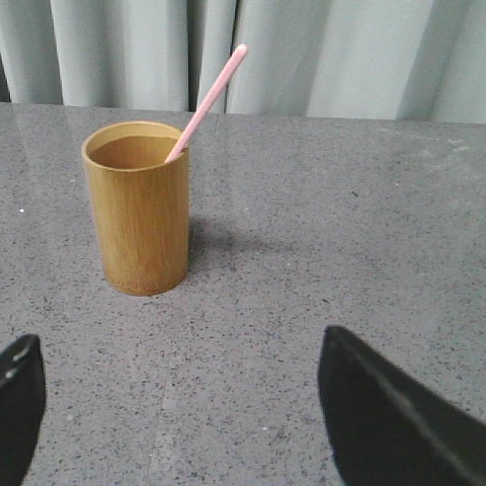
* **the bamboo holder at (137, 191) approach depth from the jaw tips:** 250 millimetres
* **the bamboo holder sideways distance from gripper:** 36 millimetres left
